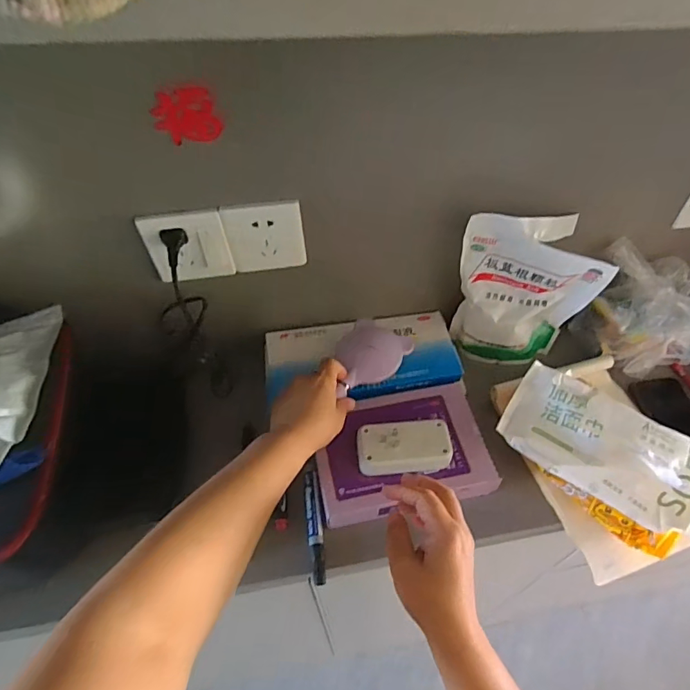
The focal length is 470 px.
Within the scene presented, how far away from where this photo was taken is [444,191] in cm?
78.5

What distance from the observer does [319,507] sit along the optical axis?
552mm

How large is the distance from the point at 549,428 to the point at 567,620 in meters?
1.21

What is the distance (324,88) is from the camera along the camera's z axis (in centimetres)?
69.4

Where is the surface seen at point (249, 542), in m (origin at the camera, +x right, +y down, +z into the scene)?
(-0.079, 0.171, 0.397)

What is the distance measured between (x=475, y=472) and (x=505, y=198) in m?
0.50

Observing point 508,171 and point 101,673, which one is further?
point 508,171

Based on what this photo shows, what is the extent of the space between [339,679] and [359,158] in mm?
1362

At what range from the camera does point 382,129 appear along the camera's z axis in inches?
28.73

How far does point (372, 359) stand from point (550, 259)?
0.26 meters

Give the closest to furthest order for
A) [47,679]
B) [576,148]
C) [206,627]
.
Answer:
[47,679] < [206,627] < [576,148]

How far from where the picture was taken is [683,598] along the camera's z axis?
4.148 ft

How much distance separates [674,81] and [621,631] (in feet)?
4.75

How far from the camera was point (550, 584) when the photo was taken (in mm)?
1394

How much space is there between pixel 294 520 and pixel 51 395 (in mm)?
289

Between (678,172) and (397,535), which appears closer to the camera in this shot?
(397,535)

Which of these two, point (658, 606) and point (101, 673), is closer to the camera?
point (101, 673)

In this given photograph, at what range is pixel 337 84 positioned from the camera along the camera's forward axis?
2.266 feet

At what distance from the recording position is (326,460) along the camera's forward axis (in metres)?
0.56

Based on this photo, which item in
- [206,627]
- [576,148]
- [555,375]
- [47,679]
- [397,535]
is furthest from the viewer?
[576,148]

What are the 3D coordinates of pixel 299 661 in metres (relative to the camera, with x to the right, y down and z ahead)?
(-0.125, 0.930, 1.309)

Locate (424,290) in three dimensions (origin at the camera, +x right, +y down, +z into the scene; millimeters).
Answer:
(142, -90, 809)

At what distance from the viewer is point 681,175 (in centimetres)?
77.4
